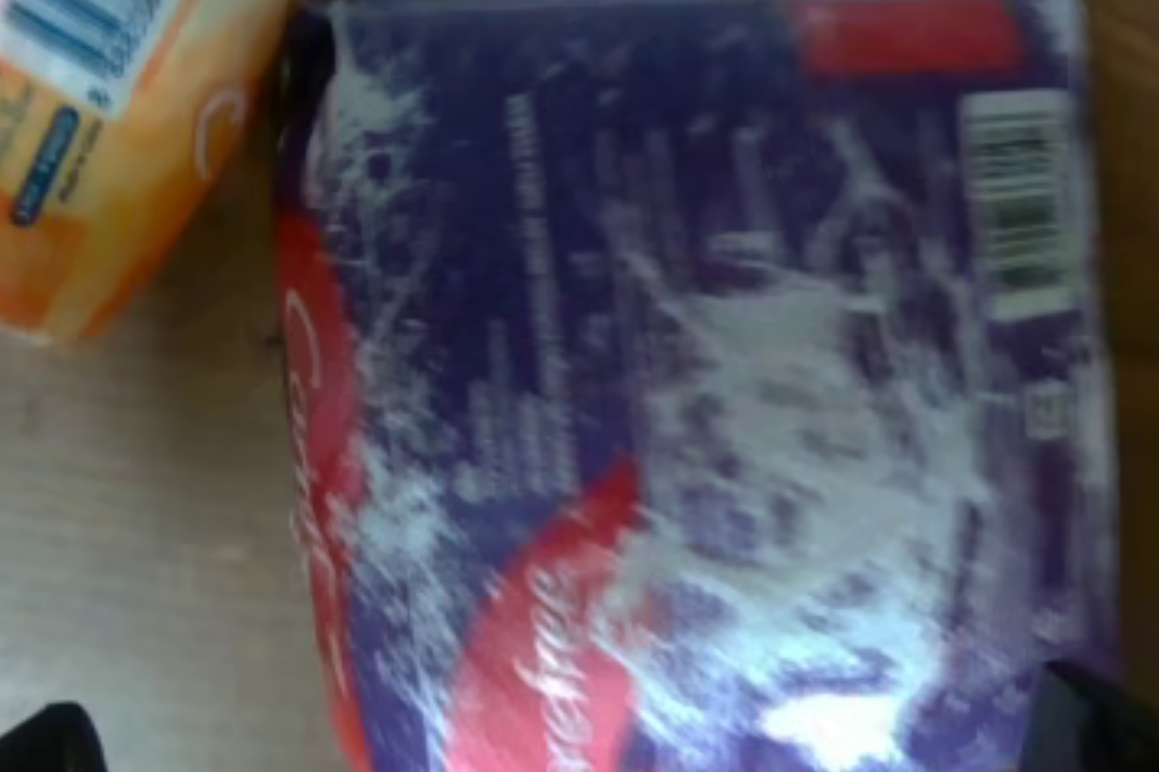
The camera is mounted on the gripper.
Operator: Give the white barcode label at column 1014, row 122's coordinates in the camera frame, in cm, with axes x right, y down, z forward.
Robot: (6.7, -3.8, 14.7)
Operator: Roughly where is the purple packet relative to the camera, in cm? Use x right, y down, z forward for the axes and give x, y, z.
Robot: (2.0, -0.3, 13.1)
